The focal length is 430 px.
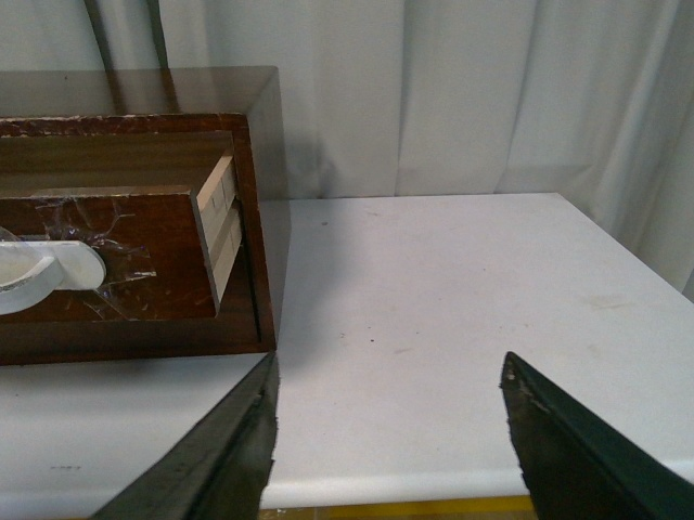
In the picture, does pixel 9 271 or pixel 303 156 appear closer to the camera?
pixel 9 271

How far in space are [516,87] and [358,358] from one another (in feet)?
1.455

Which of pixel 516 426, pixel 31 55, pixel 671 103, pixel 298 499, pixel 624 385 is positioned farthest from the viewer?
pixel 671 103

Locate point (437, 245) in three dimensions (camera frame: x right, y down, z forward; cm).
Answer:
(11.8, -2.6, 56.6)

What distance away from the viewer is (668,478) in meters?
0.064

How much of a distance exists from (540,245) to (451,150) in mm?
193

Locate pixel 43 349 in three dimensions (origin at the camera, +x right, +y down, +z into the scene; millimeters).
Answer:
(-266, 74, 375)

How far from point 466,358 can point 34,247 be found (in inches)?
13.07

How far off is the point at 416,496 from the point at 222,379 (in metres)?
0.182

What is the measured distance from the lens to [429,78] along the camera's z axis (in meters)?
0.579

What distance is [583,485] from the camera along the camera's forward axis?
71 mm

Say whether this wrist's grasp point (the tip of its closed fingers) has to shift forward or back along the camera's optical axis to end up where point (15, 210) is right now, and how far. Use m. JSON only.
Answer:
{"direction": "forward", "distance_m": 0.108}

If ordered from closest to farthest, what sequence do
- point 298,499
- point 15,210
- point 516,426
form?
point 516,426
point 15,210
point 298,499

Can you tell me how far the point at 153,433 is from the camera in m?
0.322

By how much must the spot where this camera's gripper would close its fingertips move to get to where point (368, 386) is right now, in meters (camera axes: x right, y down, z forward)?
(0.010, 0.079, 0.262)

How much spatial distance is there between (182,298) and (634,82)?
0.654 metres

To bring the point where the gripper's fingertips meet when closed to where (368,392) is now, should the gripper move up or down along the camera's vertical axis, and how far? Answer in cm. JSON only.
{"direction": "down", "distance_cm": 8.3}

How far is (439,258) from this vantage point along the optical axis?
541mm

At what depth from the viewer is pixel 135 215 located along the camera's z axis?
0.212 metres

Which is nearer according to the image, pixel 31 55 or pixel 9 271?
pixel 9 271

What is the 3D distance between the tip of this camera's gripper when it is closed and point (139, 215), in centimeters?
16.5

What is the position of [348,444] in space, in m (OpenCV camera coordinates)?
(0.001, 0.131, 0.314)

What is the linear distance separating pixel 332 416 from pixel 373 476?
5.8cm

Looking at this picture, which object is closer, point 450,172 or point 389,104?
point 389,104

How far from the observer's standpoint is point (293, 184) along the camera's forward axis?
2.218 feet

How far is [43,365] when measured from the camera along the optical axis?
0.383m

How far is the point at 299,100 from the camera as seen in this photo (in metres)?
0.594
